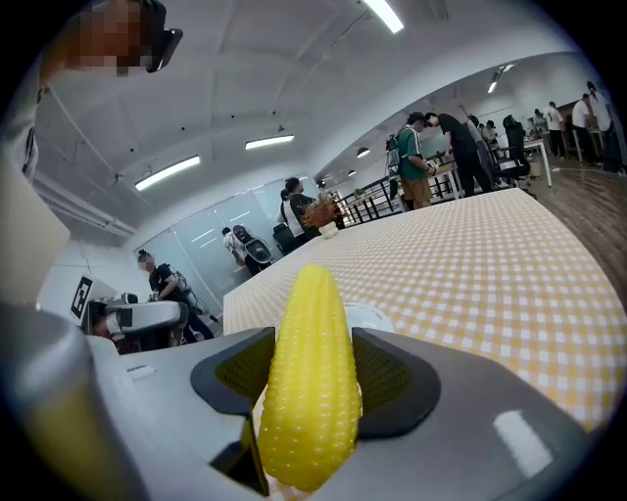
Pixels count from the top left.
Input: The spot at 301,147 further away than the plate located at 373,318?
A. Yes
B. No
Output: A
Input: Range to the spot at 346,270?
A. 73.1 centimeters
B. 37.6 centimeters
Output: B
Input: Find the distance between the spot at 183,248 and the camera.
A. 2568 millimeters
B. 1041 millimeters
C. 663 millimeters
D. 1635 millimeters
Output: A
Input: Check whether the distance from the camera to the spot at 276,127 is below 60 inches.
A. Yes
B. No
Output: B
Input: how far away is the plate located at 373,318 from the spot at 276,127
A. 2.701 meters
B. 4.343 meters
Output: B
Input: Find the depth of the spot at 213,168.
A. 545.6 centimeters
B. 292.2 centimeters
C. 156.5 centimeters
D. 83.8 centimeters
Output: B
